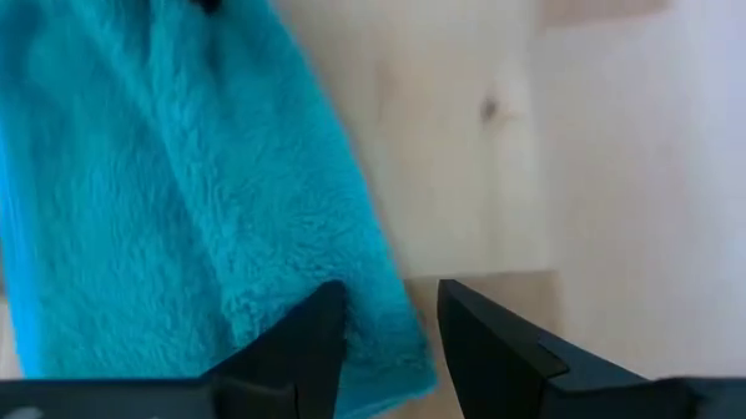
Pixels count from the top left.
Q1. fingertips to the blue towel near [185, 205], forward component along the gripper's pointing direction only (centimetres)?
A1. around 2.0 cm

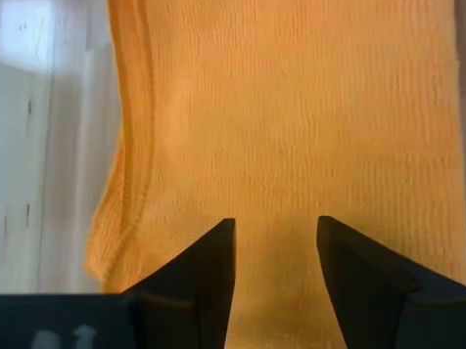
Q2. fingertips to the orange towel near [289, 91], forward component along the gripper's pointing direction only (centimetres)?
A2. around 5.6 cm

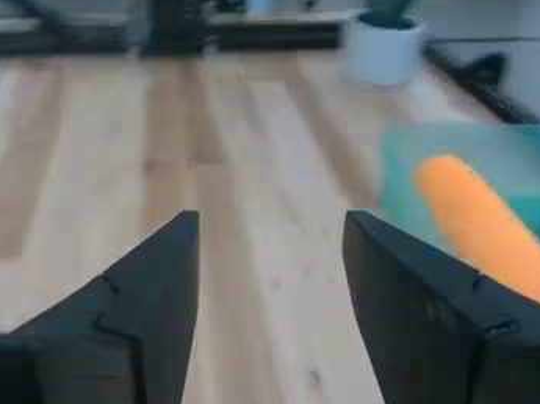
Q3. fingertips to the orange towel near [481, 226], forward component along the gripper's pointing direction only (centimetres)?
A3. around 21.8 cm

